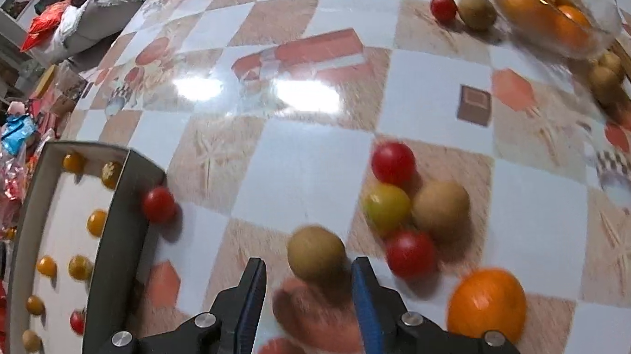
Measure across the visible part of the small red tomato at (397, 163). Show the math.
Actual size ≈ 2.0 cm
Edge pixels: (371, 163), (415, 163)
Size in the image = 415 - 371 = 44 px
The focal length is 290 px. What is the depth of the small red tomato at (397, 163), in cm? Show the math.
Distance = focal length * actual size / size in the image = 290 * 2.0 / 44 = 13.2 cm
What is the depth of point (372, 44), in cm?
16.7
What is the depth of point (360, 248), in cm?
13.2
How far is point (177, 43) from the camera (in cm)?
23.6
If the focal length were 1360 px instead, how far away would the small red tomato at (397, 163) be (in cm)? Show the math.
Distance = focal length * actual size / size in the image = 1360 * 2.0 / 44 = 61.8 cm
